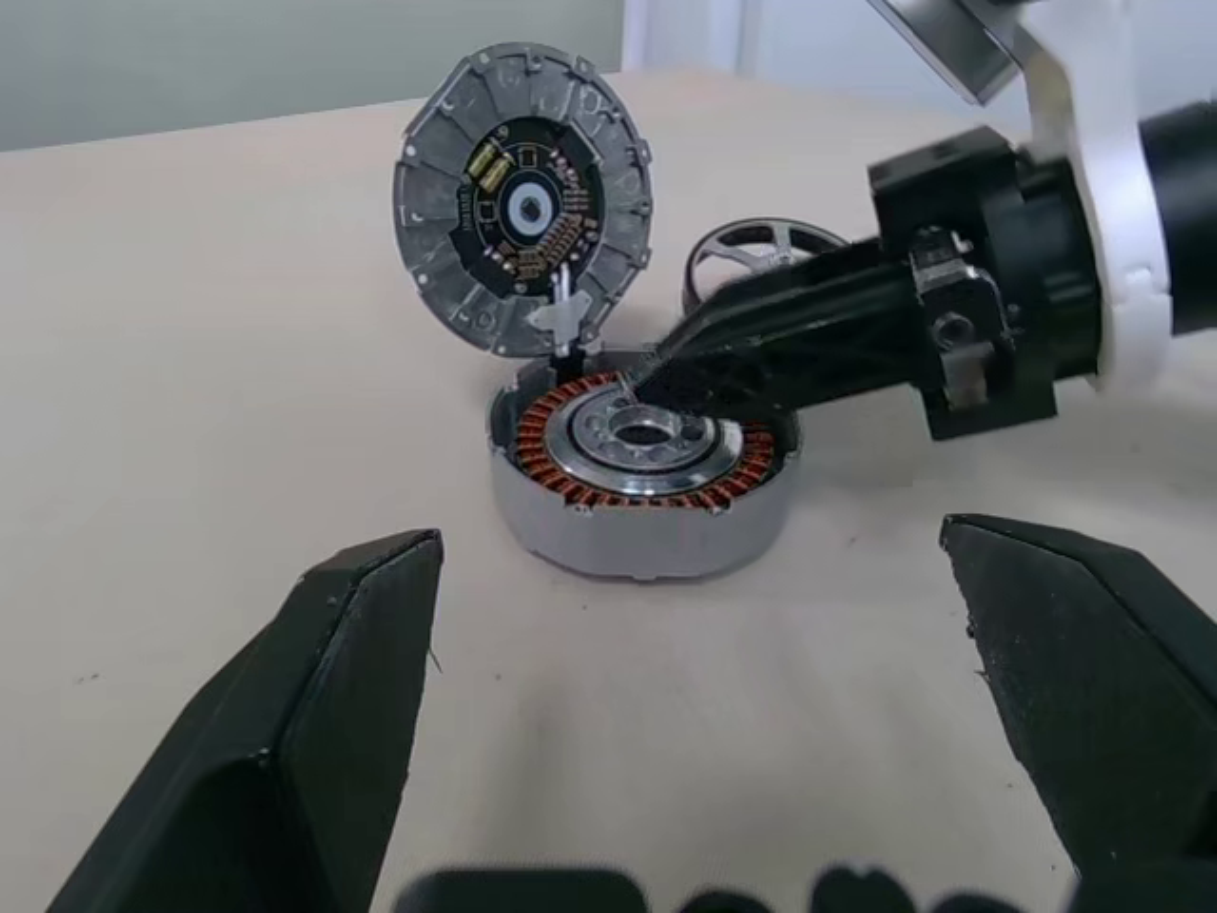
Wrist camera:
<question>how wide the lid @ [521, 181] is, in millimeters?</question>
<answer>70</answer>
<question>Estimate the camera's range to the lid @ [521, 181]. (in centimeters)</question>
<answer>19.2</answer>
